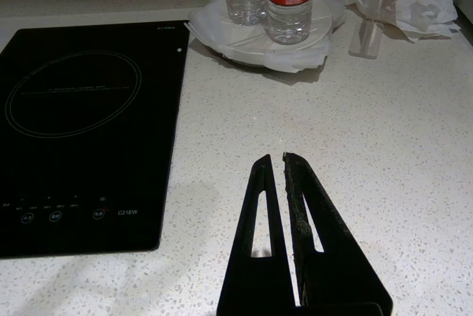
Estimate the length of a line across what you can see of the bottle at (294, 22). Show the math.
Real size: about 6.3 cm
Opposite edges: (267, 22), (310, 22)
Apparent size = 310 - 267 = 43 px
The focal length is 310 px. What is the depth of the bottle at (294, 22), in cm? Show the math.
Depth = focal length * real size / apparent size = 310 * 6.3 / 43 = 45.4 cm
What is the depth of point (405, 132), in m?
0.39
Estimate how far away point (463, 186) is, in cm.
34.4
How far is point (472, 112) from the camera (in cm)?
40.9
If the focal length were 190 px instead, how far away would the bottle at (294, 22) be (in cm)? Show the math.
Depth = focal length * real size / apparent size = 190 * 6.3 / 43 = 27.8 cm
